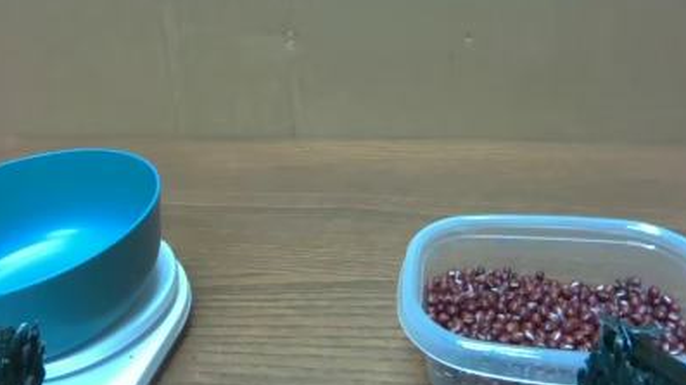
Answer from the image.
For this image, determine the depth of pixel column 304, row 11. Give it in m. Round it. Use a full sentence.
Pixel column 304, row 11 appears at a camera distance of 0.59 m.
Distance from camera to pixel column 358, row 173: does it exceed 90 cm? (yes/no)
no
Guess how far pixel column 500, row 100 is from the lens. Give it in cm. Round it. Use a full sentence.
Relative to the camera, pixel column 500, row 100 sits at a depth of 60 cm.
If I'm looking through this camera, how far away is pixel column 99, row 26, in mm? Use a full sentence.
Pixel column 99, row 26 appears at a camera distance of 635 mm.
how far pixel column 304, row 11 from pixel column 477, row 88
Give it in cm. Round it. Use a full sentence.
The estimated distance from pixel column 477, row 88 to pixel column 304, row 11 is 20 cm.
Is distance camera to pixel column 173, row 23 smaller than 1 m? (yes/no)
yes
